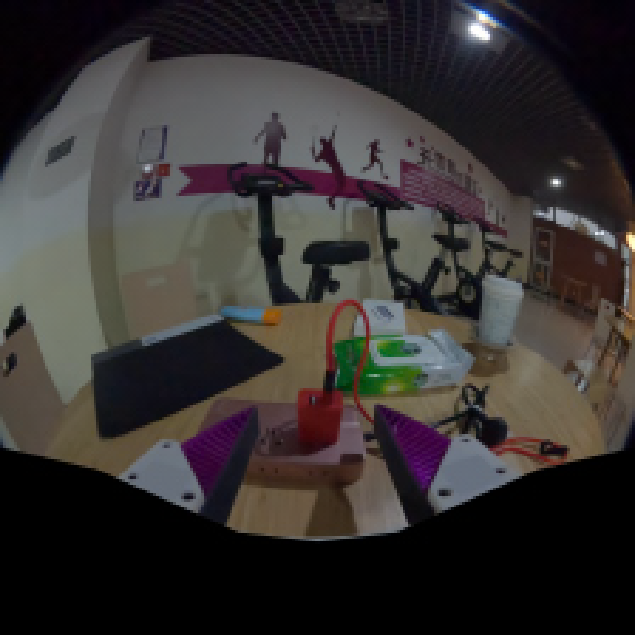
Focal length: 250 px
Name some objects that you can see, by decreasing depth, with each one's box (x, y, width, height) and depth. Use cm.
1. exercise bike: [476, 218, 46, 63]; 327.6 cm
2. exercise bike: [422, 204, 60, 116]; 271.7 cm
3. exercise bike: [357, 181, 88, 134]; 193.8 cm
4. wooden chair: [122, 261, 76, 76]; 103.0 cm
5. exercise bike: [227, 162, 142, 144]; 93.5 cm
6. white box: [354, 300, 51, 37]; 51.1 cm
7. white plastic cup: [479, 275, 45, 71]; 34.1 cm
8. green wet wipes pack: [335, 329, 138, 65]; 32.6 cm
9. black folder: [91, 320, 192, 117]; 28.8 cm
10. black cable: [431, 383, 59, 51]; 26.9 cm
11. red charger: [298, 388, 45, 60]; 19.0 cm

